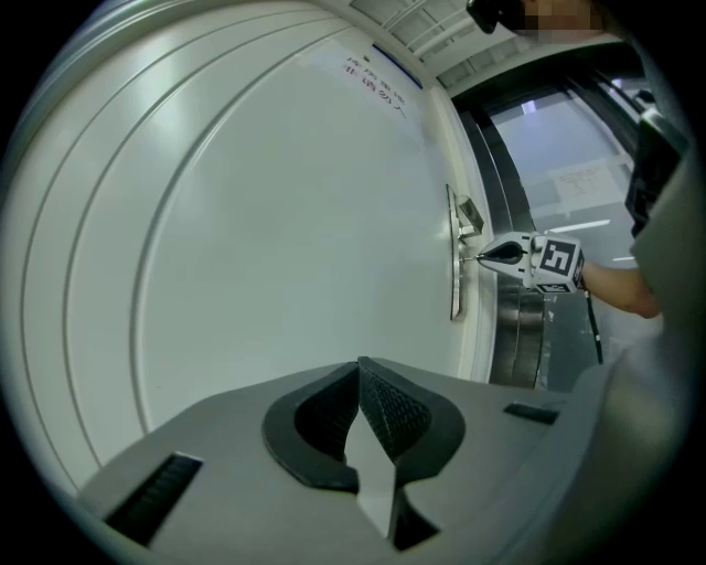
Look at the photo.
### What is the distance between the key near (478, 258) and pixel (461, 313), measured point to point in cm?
12.9 cm

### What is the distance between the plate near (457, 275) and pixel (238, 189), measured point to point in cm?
39.3 cm

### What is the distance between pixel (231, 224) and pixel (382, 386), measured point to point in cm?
15.3 cm

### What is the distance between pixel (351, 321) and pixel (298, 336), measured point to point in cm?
5.6 cm

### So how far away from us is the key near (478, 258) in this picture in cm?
31.0 cm

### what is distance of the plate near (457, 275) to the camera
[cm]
33.2 cm

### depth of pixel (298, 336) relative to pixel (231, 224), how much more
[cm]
2.7 cm

